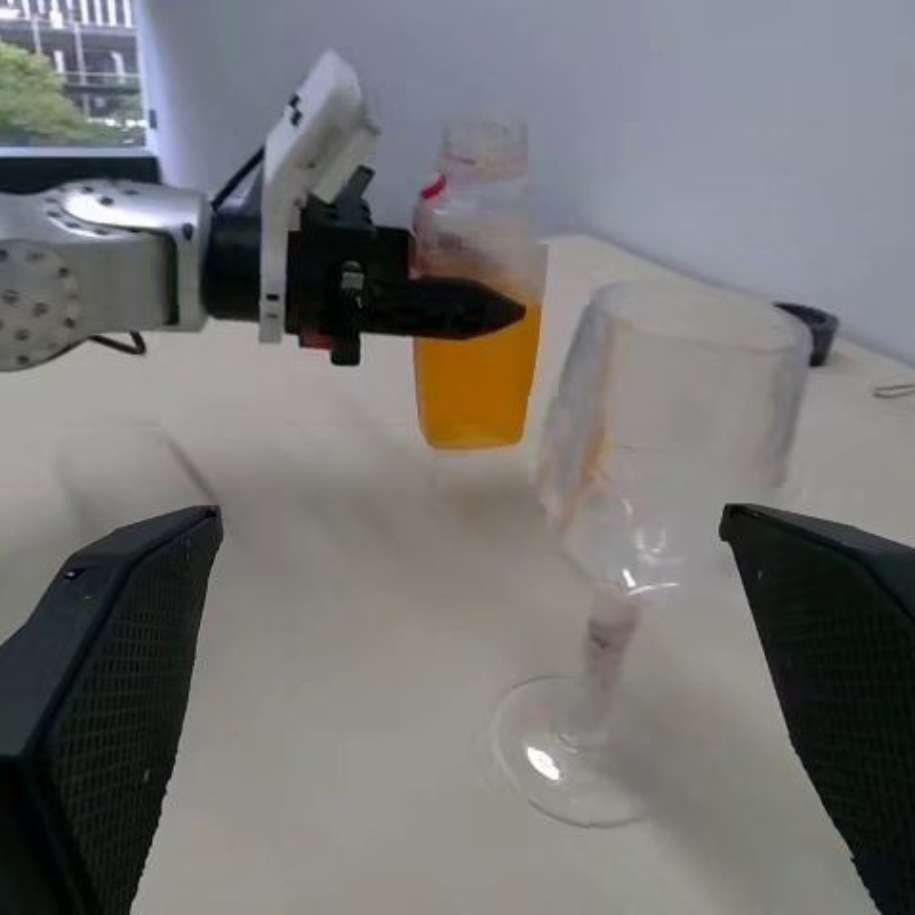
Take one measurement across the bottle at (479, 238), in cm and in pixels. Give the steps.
Real size ≈ 16.6 cm
Edges: (479, 122), (479, 447)
Size in pixels = 447 - 122 = 325 px
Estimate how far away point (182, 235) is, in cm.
32.6
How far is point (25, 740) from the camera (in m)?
0.057
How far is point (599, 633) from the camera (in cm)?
26.7
